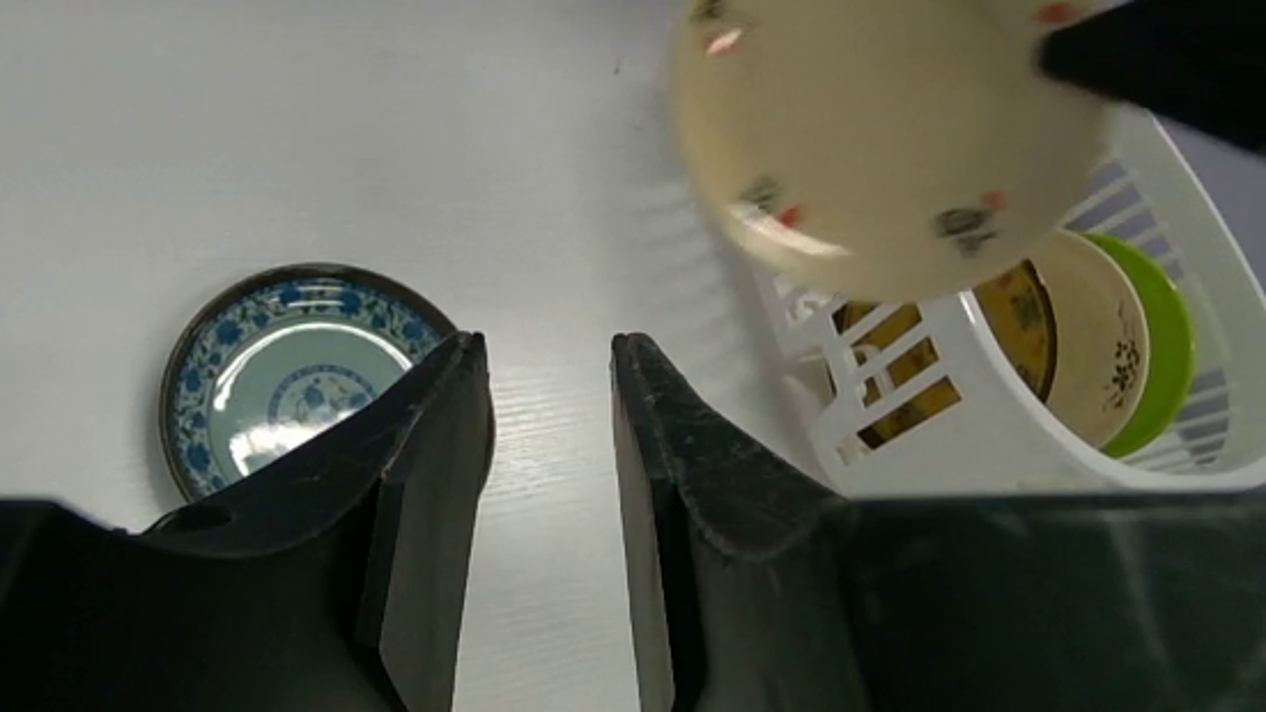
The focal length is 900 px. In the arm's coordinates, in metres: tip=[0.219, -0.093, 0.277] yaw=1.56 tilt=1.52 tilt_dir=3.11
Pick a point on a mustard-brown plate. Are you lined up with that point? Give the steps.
Mustard-brown plate: pixel (1025, 327)
Going straight down, the gripper lands at: (252, 661)
Gap right in the picture ≈ 0.351 m
Gap up in the picture ≈ 0.178 m
Picture right, in the arm's axes = (cos(yaw), sin(yaw)) = (cos(1.56), sin(1.56)) = (0.011, 1.000)
Picture up, in the arm's axes = (-sin(yaw), cos(yaw)) = (-1.000, 0.011)
Move = gap right · picture right + gap up · picture up = 0.351 · (0.011, 1.000) + 0.178 · (-1.000, 0.011) = (-0.174, 0.353) m
New position = tip + move = (0.219, -0.093) + (-0.174, 0.353) = (0.045, 0.260) m
Length of the move = √((-0.174)² + 0.353²) = 0.394 m
Lined up (within 0.02 m)? 0.394 ≥ 0.02, so no
